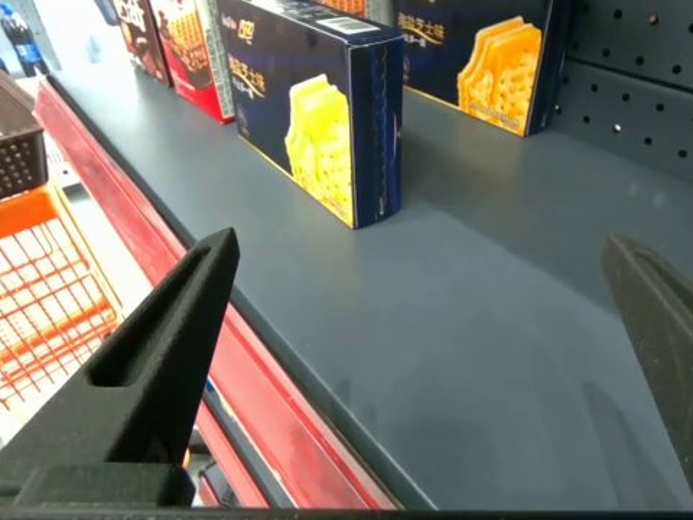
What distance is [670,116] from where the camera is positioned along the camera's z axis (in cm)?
28.9

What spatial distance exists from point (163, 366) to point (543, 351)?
0.160 metres

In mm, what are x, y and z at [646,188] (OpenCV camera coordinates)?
(193, -46, 286)

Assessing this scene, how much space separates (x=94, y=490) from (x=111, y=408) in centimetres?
1.5

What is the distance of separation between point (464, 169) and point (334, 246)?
0.112m

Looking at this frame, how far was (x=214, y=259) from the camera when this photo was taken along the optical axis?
108 mm

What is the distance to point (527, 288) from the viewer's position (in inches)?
8.66

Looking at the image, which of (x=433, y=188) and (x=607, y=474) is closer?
(x=607, y=474)

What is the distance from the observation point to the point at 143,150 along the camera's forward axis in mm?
351

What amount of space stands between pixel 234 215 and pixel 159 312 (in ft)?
0.623

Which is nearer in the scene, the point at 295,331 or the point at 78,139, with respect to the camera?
the point at 295,331

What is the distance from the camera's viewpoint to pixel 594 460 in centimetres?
16.0

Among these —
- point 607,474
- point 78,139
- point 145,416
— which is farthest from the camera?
point 78,139

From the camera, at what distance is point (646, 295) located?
96 millimetres

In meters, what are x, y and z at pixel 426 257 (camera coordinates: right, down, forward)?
(0.042, -0.001, 0.240)

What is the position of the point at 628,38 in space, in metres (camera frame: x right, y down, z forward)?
(0.186, -0.146, 0.292)

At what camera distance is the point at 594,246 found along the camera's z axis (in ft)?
0.793

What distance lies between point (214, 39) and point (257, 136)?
0.080 metres

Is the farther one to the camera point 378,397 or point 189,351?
point 378,397

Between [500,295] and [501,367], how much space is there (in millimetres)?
41

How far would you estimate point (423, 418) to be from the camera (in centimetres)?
17.4

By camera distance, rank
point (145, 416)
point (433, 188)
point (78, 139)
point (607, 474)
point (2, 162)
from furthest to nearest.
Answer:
1. point (2, 162)
2. point (78, 139)
3. point (433, 188)
4. point (607, 474)
5. point (145, 416)

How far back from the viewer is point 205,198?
0.296m
